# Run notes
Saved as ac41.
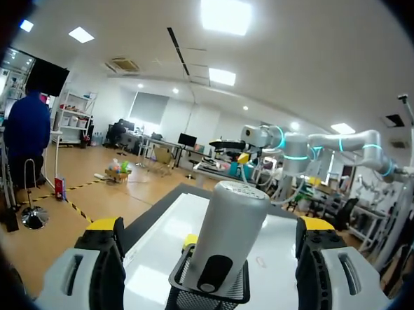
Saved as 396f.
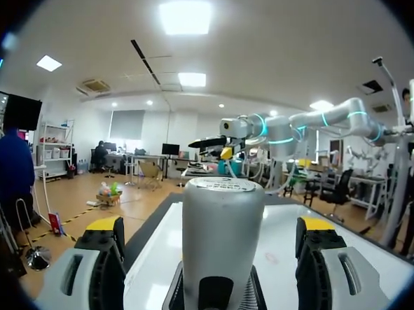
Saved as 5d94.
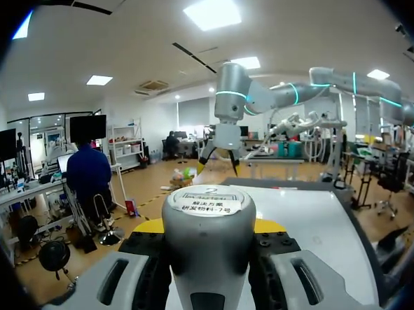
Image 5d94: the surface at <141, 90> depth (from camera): 4.14 metres
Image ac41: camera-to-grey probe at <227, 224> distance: 0.10 metres
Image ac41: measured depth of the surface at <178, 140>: 4.77 metres
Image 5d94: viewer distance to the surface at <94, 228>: 1.32 metres
